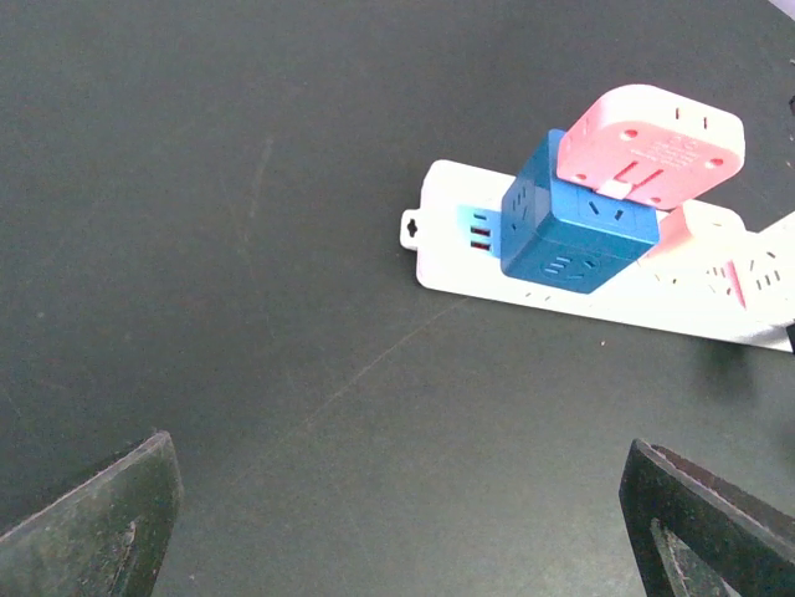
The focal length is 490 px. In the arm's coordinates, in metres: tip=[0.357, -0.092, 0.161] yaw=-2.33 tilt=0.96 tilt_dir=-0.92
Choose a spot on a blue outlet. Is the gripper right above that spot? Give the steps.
Blue outlet: pixel (569, 236)
Where the gripper would land: (328, 525)
Error right in the image ≈ 0.099 m
Error up in the image ≈ 0.125 m
Image right, in the arm's axes = (cos(yaw), sin(yaw)) = (cos(-2.33), sin(-2.33)) = (-0.688, -0.725)
Image up, in the arm's axes = (-sin(yaw), cos(yaw)) = (0.725, -0.688)
Move = error right · image right + error up · image up = 0.099 · (-0.688, -0.725) + 0.125 · (0.725, -0.688) = (0.023, -0.158) m
Target = tip + move = (0.357, -0.092) + (0.023, -0.158) = (0.380, -0.250) m
Distance to move = √(0.023² + (-0.158)²) = 0.160 m
Lined up (within 0.02 m)? 0.160 ≥ 0.02, so no
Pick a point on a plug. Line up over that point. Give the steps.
Plug: pixel (650, 146)
Where the gripper would land: (328, 525)
Error right in the image ≈ 0.108 m
Error up in the image ≈ 0.136 m
Image right, in the arm's axes = (cos(yaw), sin(yaw)) = (cos(-2.33), sin(-2.33)) = (-0.688, -0.725)
Image up, in the arm's axes = (-sin(yaw), cos(yaw)) = (0.725, -0.688)
Move = error right · image right + error up · image up = 0.108 · (-0.688, -0.725) + 0.136 · (0.725, -0.688) = (0.024, -0.172) m
Target = tip + move = (0.357, -0.092) + (0.024, -0.172) = (0.381, -0.264) m
Distance to move = √(0.024² + (-0.172)²) = 0.174 m
Lined up before the move (within 0.02 m)? 0.174 ≥ 0.02, so no
